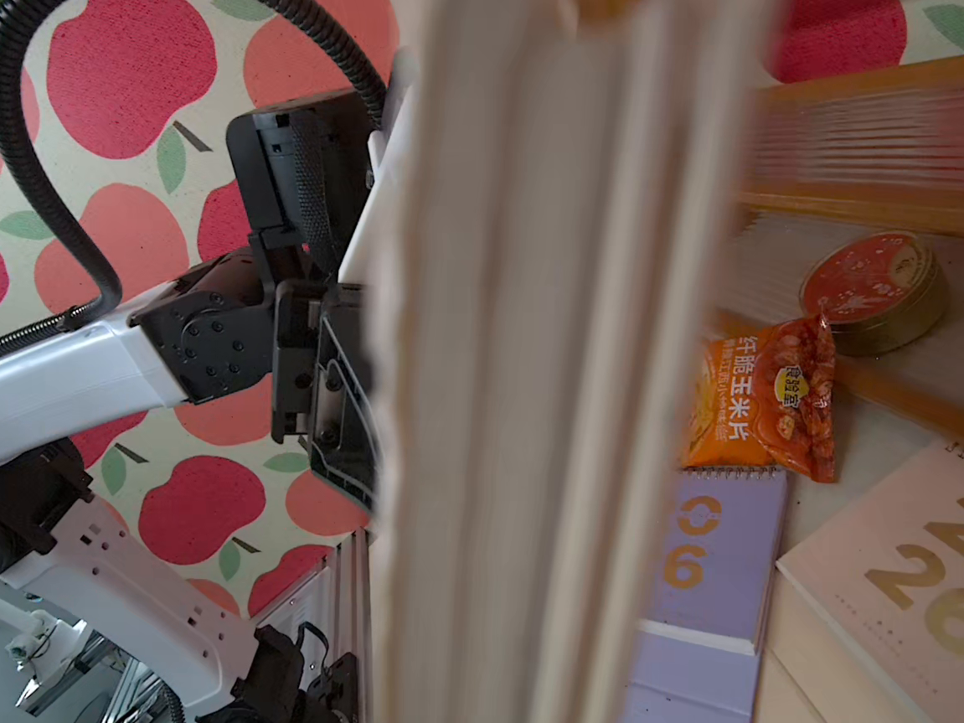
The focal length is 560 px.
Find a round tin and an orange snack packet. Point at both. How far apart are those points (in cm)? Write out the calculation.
Round tin: at (879, 291), depth ≈ 45.7 cm
Orange snack packet: at (762, 402), depth ≈ 45.2 cm
Offset in the image plane ≈ 12.9 cm
Depth offset = 45.7 - 45.2 = 0.5 cm
Distance = sqrt(offset in the image plane^2 + depth offset^2) = sqrt(12.9^2 + 0.5^2) = 12.9 cm
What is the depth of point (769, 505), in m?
0.428
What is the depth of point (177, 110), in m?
0.637
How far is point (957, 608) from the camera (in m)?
0.311
